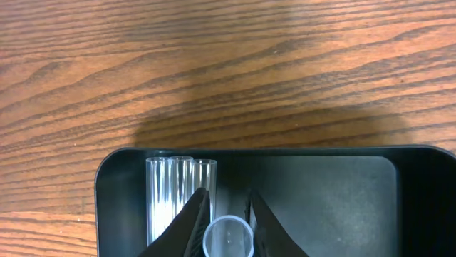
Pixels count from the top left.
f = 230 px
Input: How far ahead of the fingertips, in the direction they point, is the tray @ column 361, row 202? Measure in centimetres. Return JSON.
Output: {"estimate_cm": 3.5}
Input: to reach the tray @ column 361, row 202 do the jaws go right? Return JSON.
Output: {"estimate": true}
